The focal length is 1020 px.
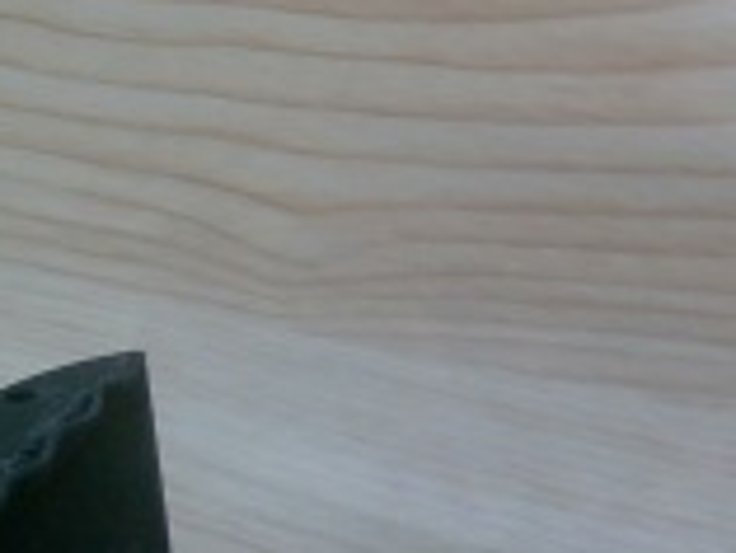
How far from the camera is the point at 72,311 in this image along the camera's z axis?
15.0cm

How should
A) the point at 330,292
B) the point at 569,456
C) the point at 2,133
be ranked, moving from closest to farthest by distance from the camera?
1. the point at 569,456
2. the point at 330,292
3. the point at 2,133

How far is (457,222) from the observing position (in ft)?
0.471

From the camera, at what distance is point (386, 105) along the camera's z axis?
0.159 m

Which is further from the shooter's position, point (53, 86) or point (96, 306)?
point (53, 86)

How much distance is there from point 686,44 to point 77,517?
0.377 feet

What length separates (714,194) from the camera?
136 millimetres

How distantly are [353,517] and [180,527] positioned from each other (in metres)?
0.021

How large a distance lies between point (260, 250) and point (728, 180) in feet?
0.218

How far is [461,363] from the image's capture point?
132mm

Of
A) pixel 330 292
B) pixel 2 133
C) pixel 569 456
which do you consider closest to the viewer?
pixel 569 456

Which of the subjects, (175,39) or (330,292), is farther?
(175,39)

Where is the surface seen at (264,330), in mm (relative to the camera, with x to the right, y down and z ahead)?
(-13, 7, 141)

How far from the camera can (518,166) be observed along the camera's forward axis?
0.481 ft

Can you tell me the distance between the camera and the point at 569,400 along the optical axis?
0.411ft

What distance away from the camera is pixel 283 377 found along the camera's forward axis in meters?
0.137

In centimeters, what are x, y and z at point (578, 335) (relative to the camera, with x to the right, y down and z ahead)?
(2.7, 0.8, 13.0)

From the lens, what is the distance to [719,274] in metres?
0.130

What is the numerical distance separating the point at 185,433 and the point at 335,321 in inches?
0.93

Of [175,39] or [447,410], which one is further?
[175,39]

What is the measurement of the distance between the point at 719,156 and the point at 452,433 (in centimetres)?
5.5

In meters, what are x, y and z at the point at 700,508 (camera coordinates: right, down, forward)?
(0.039, 0.027, 0.114)

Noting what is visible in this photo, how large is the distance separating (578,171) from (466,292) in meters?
0.025
